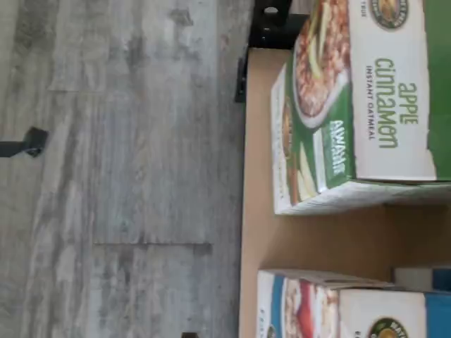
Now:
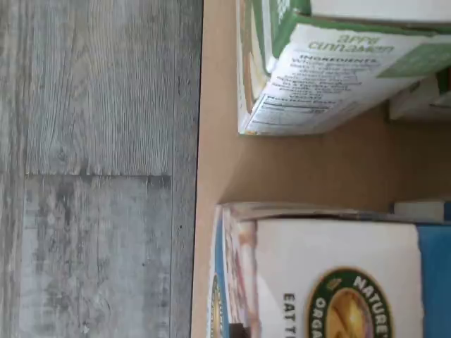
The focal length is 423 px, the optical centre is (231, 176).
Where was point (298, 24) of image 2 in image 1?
[348, 181]
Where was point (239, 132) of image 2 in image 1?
[276, 212]
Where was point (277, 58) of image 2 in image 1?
[329, 188]
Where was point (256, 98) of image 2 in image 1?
[302, 200]
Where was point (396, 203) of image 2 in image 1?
[395, 268]
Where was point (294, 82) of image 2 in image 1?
[334, 197]
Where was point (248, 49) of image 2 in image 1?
[296, 167]
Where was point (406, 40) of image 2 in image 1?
[407, 187]
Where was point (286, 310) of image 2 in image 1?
out of view
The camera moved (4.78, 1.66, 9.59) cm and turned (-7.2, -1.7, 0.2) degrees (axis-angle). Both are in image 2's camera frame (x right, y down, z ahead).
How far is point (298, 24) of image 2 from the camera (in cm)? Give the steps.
Same point in image 1: (348, 181)
Lens distortion: small
Without the rotation = (348, 181) rotated by (7.2, 1.7, -0.2) degrees = (362, 127)
Parallax in y = 127 − 24 = 103 px
Pixels from centre = 127 − 176 = -49 px
Depth = (focal length × move down − pixels from centre × move ahead) ÷ parallax = (423 × 1.66 − (-49) × 9.59) ÷ 103 = (702.18 − (-469.91)) ÷ 103 = 1172.09 ÷ 103 = 11.4 cm
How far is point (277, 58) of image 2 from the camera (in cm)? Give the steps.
Same point in image 1: (329, 188)
Lens distortion: small
Without the rotation = (329, 188) rotated by (7.2, 1.7, -0.2) degrees = (343, 134)
Parallax in y = 134 − 58 = 76 px
Pixels from centre = 134 − 176 = -42 px
Depth = (focal length × move down − pixels from centre × move ahead) ÷ parallax = (423 × 1.66 − (-42) × 9.59) ÷ 76 = (702.18 − (-402.78)) ÷ 76 = 1104.96 ÷ 76 = 14.5 cm
